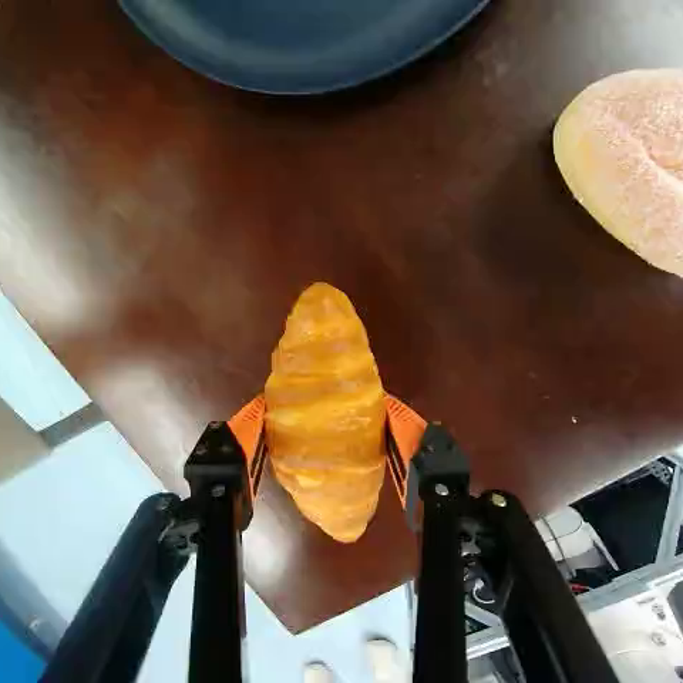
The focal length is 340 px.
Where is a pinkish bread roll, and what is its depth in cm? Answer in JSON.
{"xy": [676, 171], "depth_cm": 13.3}
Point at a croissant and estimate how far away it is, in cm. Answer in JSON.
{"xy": [325, 382], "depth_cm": 15.3}
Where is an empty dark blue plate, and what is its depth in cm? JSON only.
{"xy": [299, 49], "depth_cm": 18.0}
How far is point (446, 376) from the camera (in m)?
0.218
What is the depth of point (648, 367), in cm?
20.0
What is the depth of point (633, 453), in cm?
21.2
